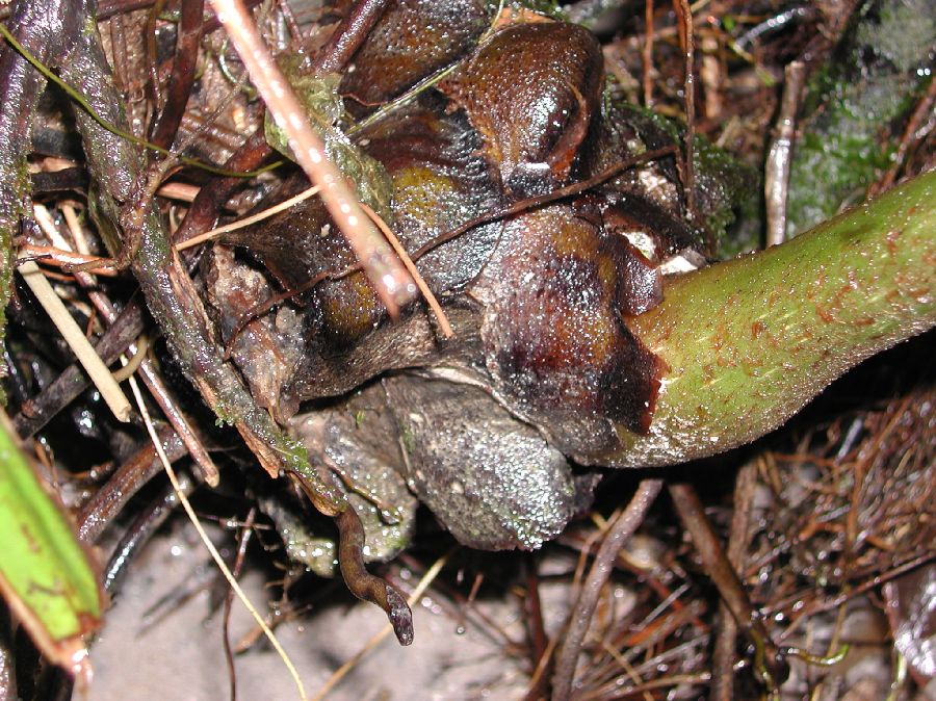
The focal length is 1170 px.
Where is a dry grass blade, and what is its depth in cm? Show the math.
Position in the image: (77, 340)
Endpoints: (25, 263), (129, 419)
Apparent span = √((129 - 25)² + (419 - 263)²) = 187 px
Actual span ≈ 3.2 cm
Distance = focal length · actual span / apparent span = 1170 · 3.2 / 187 = 20.0 cm
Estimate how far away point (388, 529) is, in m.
0.226
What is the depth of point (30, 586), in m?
0.135
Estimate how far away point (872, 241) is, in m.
0.170
